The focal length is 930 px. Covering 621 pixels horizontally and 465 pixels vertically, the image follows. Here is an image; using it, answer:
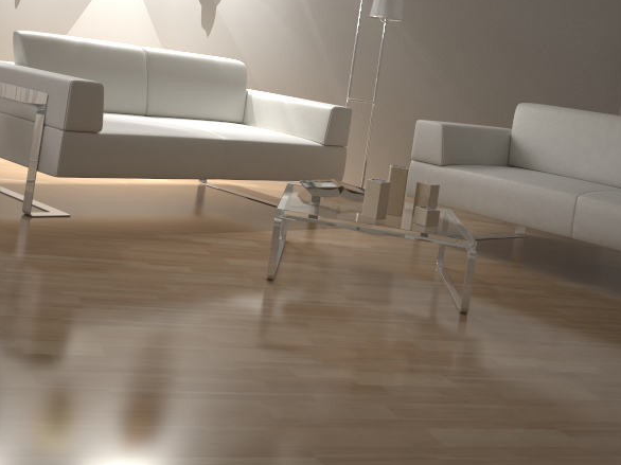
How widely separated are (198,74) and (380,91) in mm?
1710

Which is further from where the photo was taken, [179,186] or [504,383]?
[179,186]

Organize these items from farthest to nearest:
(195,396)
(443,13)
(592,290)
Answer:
(443,13) > (592,290) > (195,396)

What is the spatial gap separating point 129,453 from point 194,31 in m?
4.13

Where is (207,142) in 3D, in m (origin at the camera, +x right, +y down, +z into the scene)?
(-0.46, -0.40, 4.16)

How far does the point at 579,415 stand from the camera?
2518 mm

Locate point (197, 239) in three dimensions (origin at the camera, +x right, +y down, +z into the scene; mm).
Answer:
(-459, 29, 3833)

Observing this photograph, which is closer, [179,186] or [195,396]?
[195,396]

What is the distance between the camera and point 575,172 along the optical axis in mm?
4803

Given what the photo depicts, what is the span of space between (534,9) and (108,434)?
17.7 ft

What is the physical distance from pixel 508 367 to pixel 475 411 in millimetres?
449

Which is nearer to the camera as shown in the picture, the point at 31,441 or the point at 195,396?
the point at 31,441

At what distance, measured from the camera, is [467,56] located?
6399 mm

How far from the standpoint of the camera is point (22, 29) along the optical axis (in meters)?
5.20

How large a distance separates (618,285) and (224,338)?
2355mm

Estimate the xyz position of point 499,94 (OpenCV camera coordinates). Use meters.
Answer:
(1.32, -0.96, 6.56)

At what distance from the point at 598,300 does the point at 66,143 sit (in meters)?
2.22

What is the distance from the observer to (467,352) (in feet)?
9.53

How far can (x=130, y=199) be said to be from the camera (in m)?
4.50

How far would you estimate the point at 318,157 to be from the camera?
4739 mm

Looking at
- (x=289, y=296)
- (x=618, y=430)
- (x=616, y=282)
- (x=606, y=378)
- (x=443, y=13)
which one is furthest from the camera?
(x=443, y=13)

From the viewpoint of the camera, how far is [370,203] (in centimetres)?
345

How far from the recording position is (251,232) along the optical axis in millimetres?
4180
